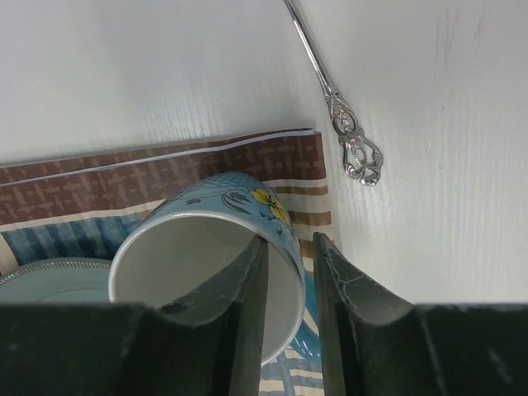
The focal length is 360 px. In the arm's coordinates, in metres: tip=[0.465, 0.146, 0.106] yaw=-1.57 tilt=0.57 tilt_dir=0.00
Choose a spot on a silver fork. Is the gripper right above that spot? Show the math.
Silver fork: at (361, 168)
Spot straight below the gripper: (289, 239)
Gap right in the picture ~ 0.046 m
Gap up in the picture ~ 0.009 m
Picture right, in the arm's axes = (cos(yaw), sin(yaw)) = (cos(-1.57), sin(-1.57)) = (0.001, -1.000)
Picture up, in the arm's axes = (-sin(yaw), cos(yaw)) = (1.000, 0.001)
Move = gap right * picture right + gap up * picture up = 0.046 * (0.001, -1.000) + 0.009 * (1.000, 0.001) = (0.009, -0.046) m
Goal = tip + move = (0.465, 0.146) + (0.009, -0.046) = (0.474, 0.100) m
Distance to move = sqrt(0.009**2 + (-0.046)**2) = 0.047 m
Lined up (within 0.02 m)? 0.047 >= 0.02, so no
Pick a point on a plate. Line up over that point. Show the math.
Plate: at (68, 280)
Spot straight below the gripper: (289, 239)
Gap right in the picture ~ -0.156 m
Gap up in the picture ~ -0.067 m
Picture right, in the arm's axes = (cos(yaw), sin(yaw)) = (cos(-1.57), sin(-1.57)) = (0.001, -1.000)
Picture up, in the arm's axes = (-sin(yaw), cos(yaw)) = (1.000, 0.001)
Move = gap right * picture right + gap up * picture up = -0.156 * (0.001, -1.000) + (-0.067) * (1.000, 0.001) = (-0.067, 0.156) m
Goal = tip + move = (0.465, 0.146) + (-0.067, 0.156) = (0.398, 0.302) m
Distance to move = sqrt((-0.067)**2 + 0.156**2) = 0.170 m
Lined up before the move (within 0.02 m)? 0.170 >= 0.02, so no
